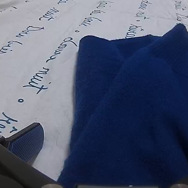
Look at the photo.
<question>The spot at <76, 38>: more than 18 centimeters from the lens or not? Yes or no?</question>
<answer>Yes.</answer>
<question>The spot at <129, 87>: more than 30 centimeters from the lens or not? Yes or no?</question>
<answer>No.</answer>
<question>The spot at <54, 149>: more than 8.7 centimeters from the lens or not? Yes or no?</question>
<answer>Yes.</answer>
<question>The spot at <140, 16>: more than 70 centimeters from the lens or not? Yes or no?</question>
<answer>No.</answer>
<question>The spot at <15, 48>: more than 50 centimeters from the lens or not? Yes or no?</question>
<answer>No.</answer>
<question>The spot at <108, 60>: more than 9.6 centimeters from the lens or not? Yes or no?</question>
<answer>Yes.</answer>
